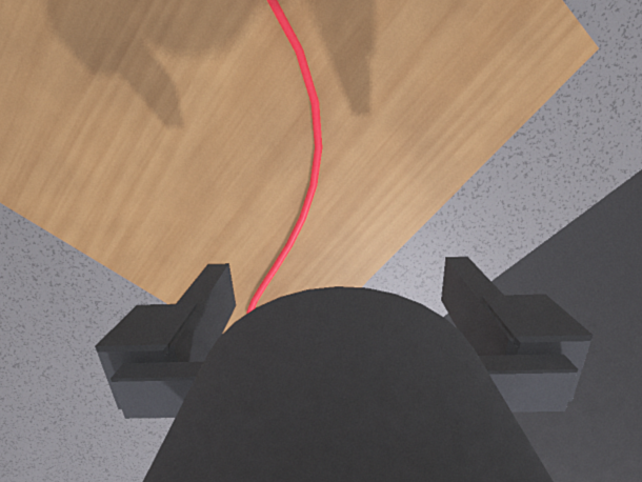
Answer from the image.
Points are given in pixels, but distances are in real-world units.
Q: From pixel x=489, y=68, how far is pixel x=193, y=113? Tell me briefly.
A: Just about 16.6 centimetres.
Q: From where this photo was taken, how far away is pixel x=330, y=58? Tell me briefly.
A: Maybe 17.4 centimetres.
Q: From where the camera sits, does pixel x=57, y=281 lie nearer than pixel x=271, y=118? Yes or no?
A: No.
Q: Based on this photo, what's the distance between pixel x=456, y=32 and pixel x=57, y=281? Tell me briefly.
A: Looks like 29.3 centimetres.
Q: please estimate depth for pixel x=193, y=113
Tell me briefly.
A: Roughly 18.5 centimetres from the viewpoint.
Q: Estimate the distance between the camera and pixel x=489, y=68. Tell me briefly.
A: Roughly 17.6 centimetres.
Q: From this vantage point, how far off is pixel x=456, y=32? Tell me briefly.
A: The camera is 16.9 centimetres from pixel x=456, y=32.
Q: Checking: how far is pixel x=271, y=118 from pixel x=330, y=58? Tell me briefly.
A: Somewhere around 4.5 centimetres.
